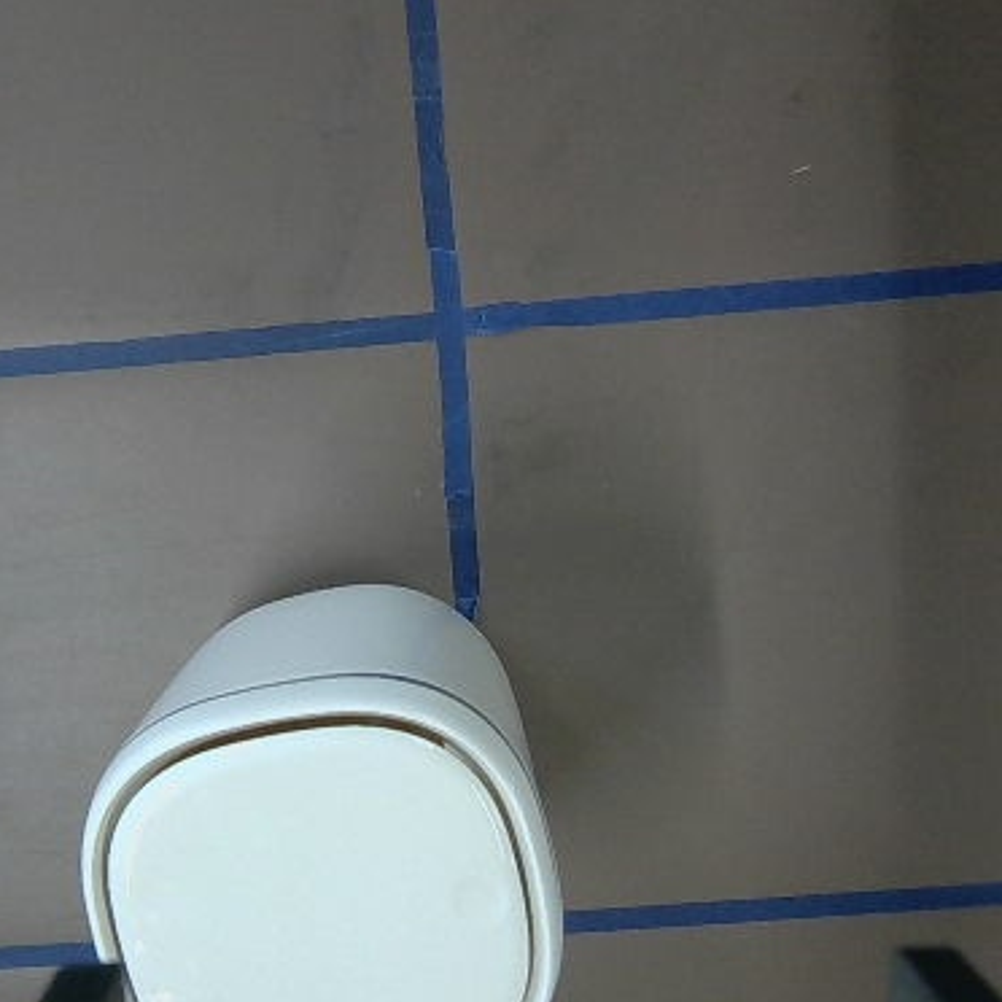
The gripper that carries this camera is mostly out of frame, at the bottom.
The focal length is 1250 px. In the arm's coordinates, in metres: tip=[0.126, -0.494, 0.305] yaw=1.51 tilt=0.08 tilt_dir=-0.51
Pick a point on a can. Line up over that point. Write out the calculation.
Can: at (324, 895)
Where the gripper would land: (472, 550)
Offset right in the image ≈ -0.043 m
Offset up in the image ≈ -0.071 m
Image right, in the arm's axes = (cos(yaw), sin(yaw)) = (cos(1.51), sin(1.51)) = (0.061, 0.998)
Image up, in the arm's axes = (-sin(yaw), cos(yaw)) = (-0.998, 0.061)
Move = offset right × image right + offset up × image up = -0.043 × (0.061, 0.998) + (-0.071) × (-0.998, 0.061) = (0.068, -0.047) m
Goal = tip + move = (0.126, -0.494) + (0.068, -0.047) = (0.194, -0.541) m
Length of the move = √(0.068² + (-0.047)²) = 0.083 m
Already lined up (within 0.02 m)? 0.083 ≥ 0.02, so no
